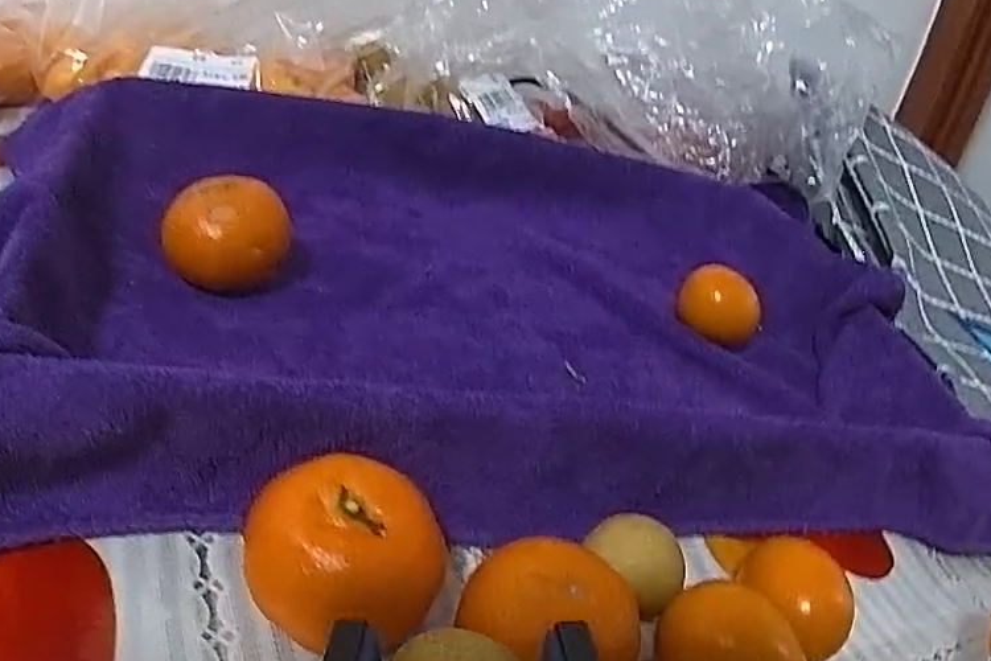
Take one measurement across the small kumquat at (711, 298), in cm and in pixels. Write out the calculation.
True span ≈ 3.5 cm
Edge pixels: (686, 279), (756, 331)
Apparent span = √((756 - 686)² + (331 - 279)²) = 87 px
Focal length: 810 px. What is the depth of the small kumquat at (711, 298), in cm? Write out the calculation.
Depth = focal length × true span / apparent span = 810 × 3.5 / 87 = 32.6 cm
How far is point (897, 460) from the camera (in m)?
0.244
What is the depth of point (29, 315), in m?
0.181
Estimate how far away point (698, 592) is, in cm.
18.1
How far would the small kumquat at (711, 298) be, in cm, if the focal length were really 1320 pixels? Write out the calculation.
Depth = focal length × true span / apparent span = 1320 × 3.5 / 87 = 53.1 cm
